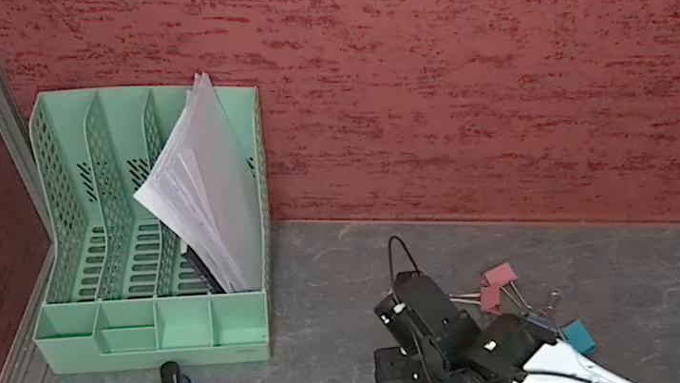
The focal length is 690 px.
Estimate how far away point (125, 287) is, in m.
1.13
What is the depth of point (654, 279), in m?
1.16
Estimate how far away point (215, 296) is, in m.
1.02
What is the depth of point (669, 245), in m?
1.22
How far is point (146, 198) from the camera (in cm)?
90.3
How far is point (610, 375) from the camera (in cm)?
54.6
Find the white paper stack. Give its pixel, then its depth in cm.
(200, 191), 95.1 cm
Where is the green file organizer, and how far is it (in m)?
(121, 291), 1.120 m
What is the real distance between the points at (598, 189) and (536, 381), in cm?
75.7
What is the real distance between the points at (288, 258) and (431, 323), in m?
0.60
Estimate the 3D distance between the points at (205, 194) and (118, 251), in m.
0.25
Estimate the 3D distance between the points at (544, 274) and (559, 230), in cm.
10.5
